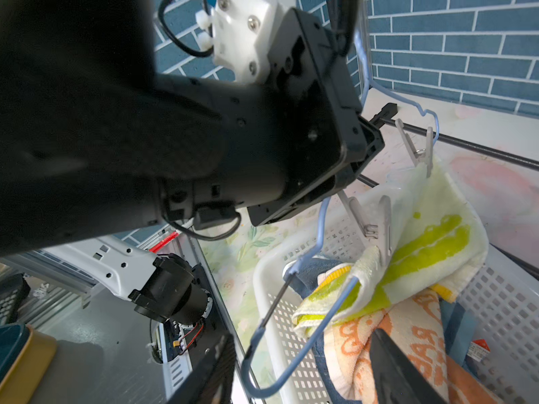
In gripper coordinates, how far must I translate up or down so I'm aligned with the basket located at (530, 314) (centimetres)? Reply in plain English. The TCP, moving up or down in the tool frame to center on the basket located at (530, 314), needs to go 9.7 centimetres down.
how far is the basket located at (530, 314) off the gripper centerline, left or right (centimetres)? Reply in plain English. The lateral offset of the basket located at (530, 314) from the gripper fingertips is 22.8 centimetres right.
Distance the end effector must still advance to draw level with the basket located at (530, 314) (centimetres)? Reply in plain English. The approach-axis offset between the TCP and the basket located at (530, 314) is 9.5 centimetres.
